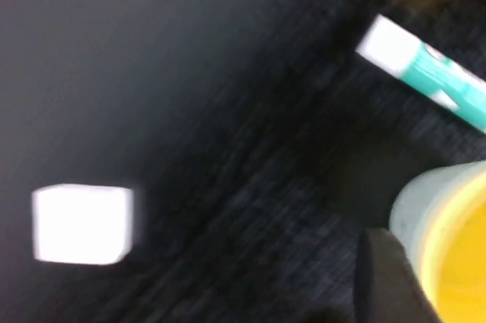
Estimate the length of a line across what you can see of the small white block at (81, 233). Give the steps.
Real size ≈ 3.7 cm
Endpoints: (81, 263), (83, 185)
Apparent size = √((83 - 81)² + (263 - 185)²) = 78 px
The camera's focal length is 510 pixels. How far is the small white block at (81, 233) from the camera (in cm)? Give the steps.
Distance = focal length · real size / apparent size = 510 · 3.7 / 78 = 24.2 cm
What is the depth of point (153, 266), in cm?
26.6
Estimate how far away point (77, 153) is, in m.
0.270
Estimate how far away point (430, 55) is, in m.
0.250
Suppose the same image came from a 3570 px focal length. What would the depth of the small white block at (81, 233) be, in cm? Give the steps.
Distance = focal length · real size / apparent size = 3570 · 3.7 / 78 = 169.3 cm
